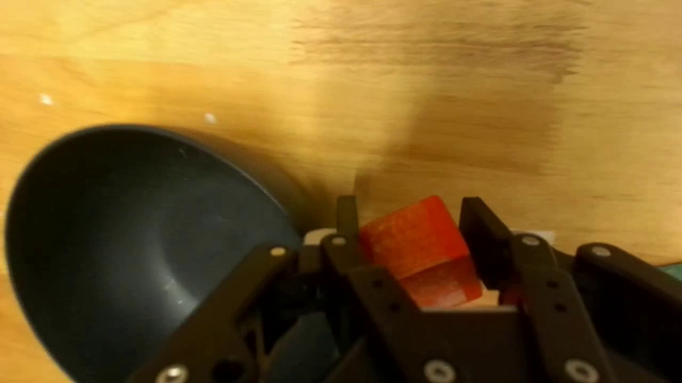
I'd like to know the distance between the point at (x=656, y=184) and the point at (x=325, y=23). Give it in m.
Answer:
That's roughly 0.175 m.
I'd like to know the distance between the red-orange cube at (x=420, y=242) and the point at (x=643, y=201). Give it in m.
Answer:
That's roughly 0.127 m.
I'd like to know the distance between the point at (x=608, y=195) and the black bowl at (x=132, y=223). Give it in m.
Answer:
That's roughly 0.264 m.
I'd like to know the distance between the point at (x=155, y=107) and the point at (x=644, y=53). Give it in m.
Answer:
That's roughly 0.244 m.
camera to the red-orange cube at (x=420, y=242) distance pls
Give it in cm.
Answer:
It's 14.1 cm away.
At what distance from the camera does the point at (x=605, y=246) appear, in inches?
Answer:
Depth: 4.8 in.
